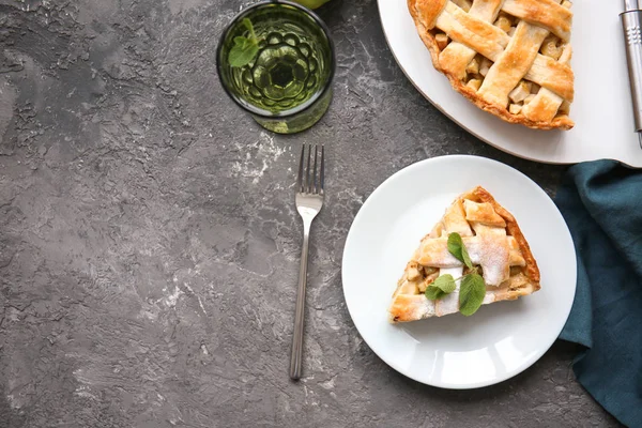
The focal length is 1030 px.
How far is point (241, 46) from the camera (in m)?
0.84
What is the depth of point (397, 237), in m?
0.89
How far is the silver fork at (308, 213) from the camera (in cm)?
90.9
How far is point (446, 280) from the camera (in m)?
0.85
